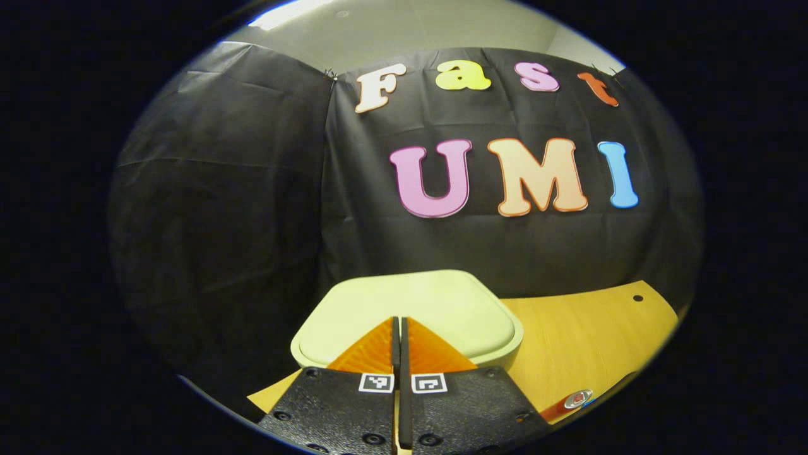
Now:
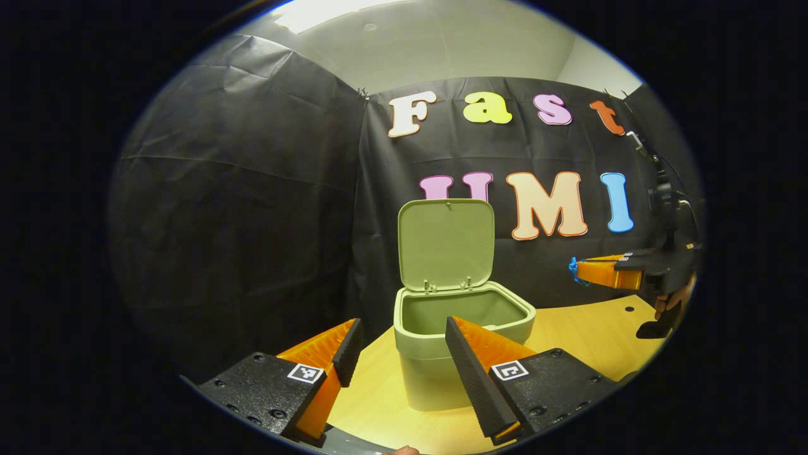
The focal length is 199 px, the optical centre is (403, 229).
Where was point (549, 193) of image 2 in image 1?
[540, 162]
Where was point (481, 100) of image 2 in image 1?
[455, 68]
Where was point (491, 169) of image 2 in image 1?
[469, 136]
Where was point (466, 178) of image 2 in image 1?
[440, 147]
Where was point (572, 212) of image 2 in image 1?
[568, 183]
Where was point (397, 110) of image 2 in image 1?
[364, 86]
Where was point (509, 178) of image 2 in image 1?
[491, 145]
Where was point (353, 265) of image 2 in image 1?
[326, 253]
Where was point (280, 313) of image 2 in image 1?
[243, 309]
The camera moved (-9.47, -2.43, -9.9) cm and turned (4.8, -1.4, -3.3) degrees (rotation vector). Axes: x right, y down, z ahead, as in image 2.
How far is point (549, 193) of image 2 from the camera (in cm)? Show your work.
Match in image 1: (540, 162)
Lens distortion: too large to triangulate
Depth by eye ≈ 62.9 cm
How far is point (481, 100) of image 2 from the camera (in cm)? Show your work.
Match in image 1: (455, 68)
Lens distortion: too large to triangulate
Depth by eye ≈ 71.4 cm
